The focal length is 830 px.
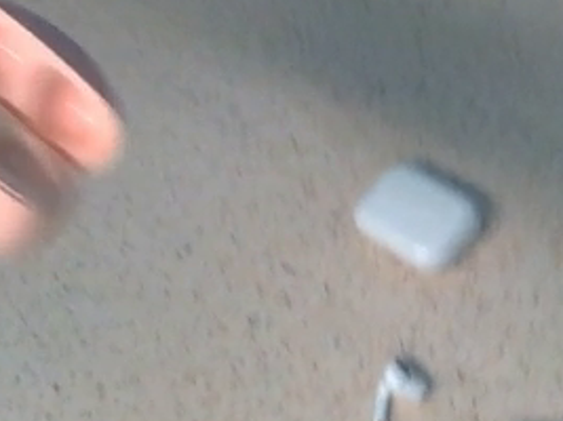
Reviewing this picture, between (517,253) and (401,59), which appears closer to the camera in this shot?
(517,253)

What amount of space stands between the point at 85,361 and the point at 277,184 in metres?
0.144

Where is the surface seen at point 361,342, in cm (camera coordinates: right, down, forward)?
(3.9, 6.4, 39.8)

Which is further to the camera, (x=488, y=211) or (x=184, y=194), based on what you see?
(x=184, y=194)

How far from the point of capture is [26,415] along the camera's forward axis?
43.7cm

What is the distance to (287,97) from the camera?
494mm

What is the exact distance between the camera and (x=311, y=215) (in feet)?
1.462

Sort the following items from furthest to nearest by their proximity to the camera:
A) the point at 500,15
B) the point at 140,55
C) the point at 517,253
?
1. the point at 140,55
2. the point at 500,15
3. the point at 517,253

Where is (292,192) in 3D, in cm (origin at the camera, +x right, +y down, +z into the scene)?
(0.5, -0.9, 45.7)

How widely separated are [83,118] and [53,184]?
0.050 ft

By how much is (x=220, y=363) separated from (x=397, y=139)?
0.153m

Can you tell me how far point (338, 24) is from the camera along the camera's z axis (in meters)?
0.512

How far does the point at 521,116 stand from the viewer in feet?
1.432

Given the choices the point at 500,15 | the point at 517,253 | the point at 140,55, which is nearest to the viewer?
the point at 517,253

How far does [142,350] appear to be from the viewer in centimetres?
43.5

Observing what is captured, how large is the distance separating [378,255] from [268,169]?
8.8 cm

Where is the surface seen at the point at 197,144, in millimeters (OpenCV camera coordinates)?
(-51, -39, 499)

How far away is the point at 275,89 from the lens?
0.501 m

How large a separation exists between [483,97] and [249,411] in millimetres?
206

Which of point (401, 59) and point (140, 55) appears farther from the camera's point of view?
point (140, 55)

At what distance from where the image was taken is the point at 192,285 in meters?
0.447

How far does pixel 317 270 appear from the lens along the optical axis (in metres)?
0.427

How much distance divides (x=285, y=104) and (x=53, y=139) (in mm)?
319
